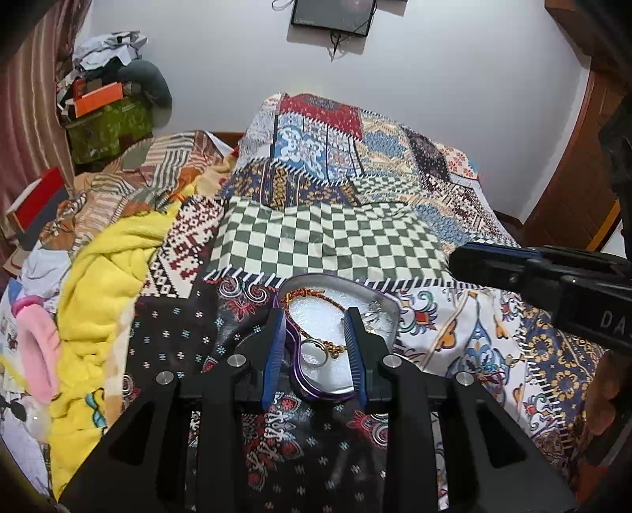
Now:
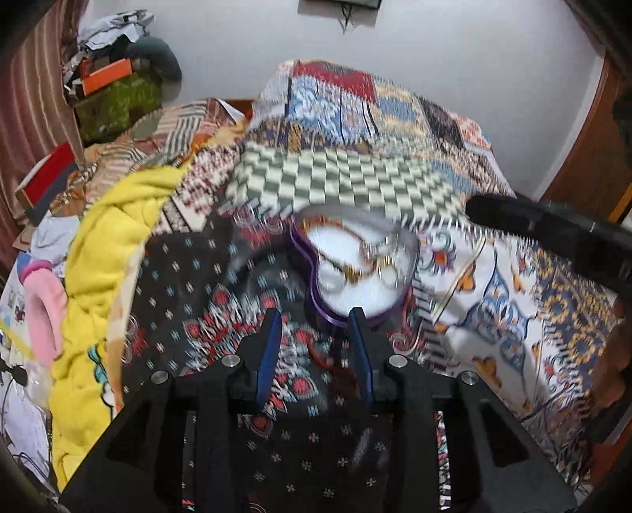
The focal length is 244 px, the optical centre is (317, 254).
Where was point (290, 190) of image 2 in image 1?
[274, 255]
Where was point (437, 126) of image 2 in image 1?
[424, 160]
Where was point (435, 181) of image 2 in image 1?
[419, 234]
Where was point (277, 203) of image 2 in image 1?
[260, 271]
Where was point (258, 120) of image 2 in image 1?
[243, 161]
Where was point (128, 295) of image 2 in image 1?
[122, 355]
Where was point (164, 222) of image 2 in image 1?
[151, 283]
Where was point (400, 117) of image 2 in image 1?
[386, 153]
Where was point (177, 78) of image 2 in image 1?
[167, 104]
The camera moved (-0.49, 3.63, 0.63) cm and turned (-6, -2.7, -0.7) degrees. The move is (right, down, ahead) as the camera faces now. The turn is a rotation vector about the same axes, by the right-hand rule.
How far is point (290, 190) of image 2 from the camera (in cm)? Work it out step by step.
Same point in image 1: (274, 255)
Lens distortion: small
With the camera's turn undone = (274, 255) rotated by (6, 2.7, 0.7) degrees = (286, 229)
Parallax in y = 229 - 190 = 39 px
Pixels from centre = 229 - 254 = -25 px
Depth = (focal length × move down - pixels from centre × move ahead) / parallax = (244 × 3.63 - (-25) × 0.63) / 39 = (885.72 - (-15.75)) / 39 = 901.47 / 39 = 23.1 cm
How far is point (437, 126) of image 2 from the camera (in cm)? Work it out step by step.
Same point in image 1: (424, 160)
Lens distortion: too large to triangulate
Depth ≈ 56.0 cm
